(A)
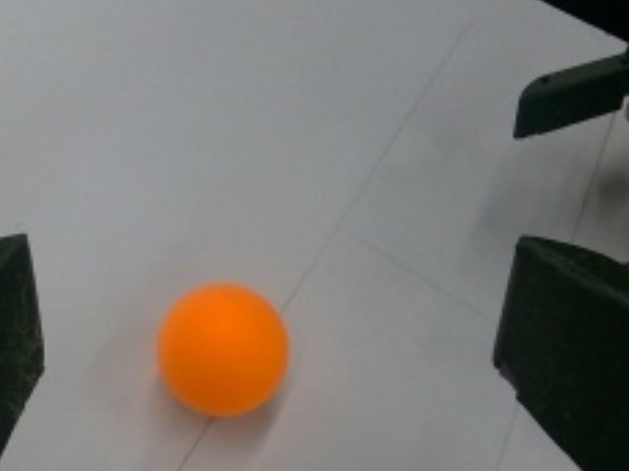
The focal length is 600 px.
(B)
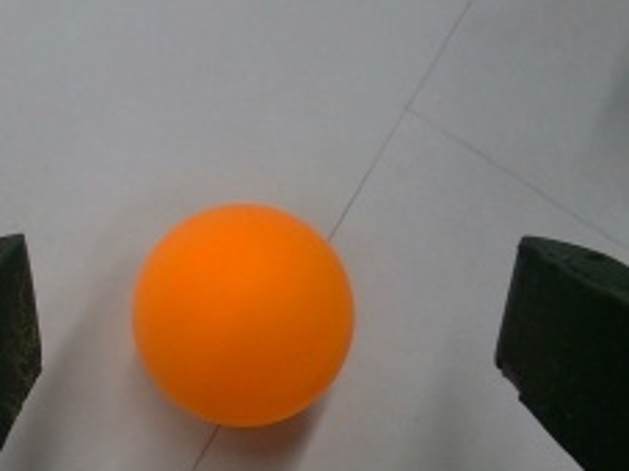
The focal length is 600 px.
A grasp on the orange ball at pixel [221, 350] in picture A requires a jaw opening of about 39 mm.
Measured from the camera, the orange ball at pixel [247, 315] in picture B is 92 mm away.
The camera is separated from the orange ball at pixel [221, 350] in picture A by 166 mm.
